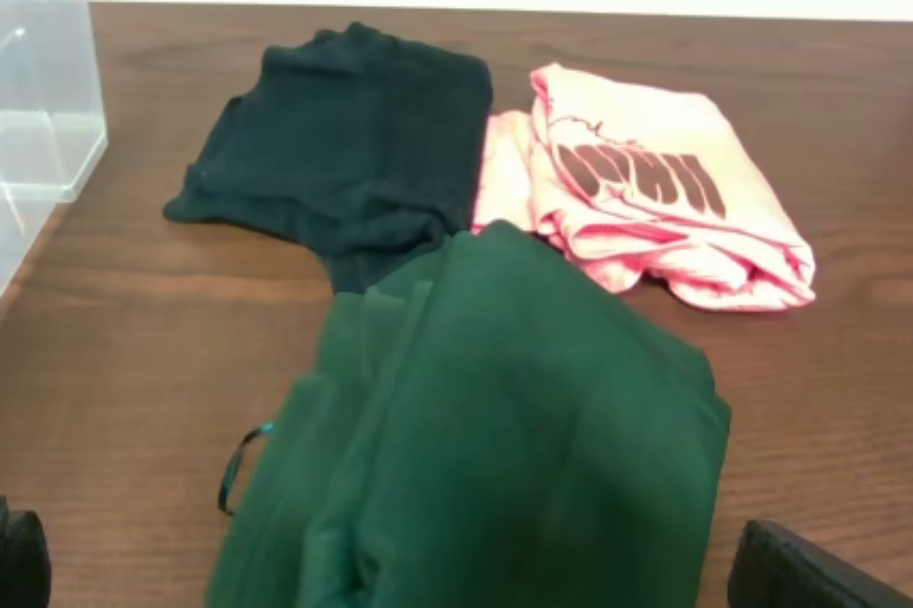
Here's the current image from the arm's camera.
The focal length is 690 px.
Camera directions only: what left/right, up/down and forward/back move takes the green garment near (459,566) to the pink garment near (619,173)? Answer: 90 millimetres to the right, 128 millimetres up, 153 millimetres forward.
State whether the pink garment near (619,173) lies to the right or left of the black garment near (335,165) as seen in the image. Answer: Right.
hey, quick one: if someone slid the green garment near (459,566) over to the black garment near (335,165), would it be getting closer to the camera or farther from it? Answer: Farther.
